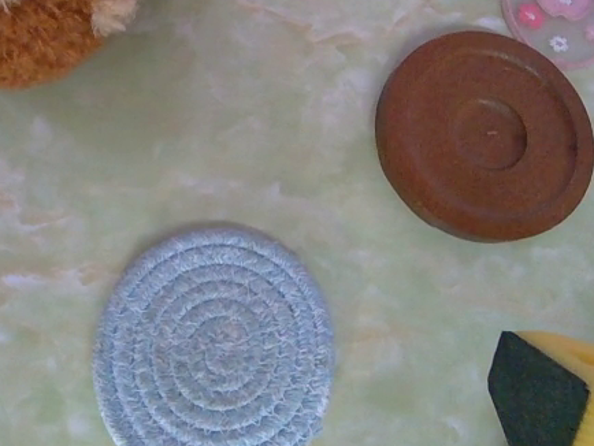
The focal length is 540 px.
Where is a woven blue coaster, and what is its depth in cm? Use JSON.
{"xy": [214, 349], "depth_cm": 23.1}
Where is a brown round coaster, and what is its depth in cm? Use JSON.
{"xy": [485, 134], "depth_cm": 27.1}
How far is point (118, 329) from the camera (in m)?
0.23
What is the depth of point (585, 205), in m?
0.27
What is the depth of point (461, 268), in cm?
25.5
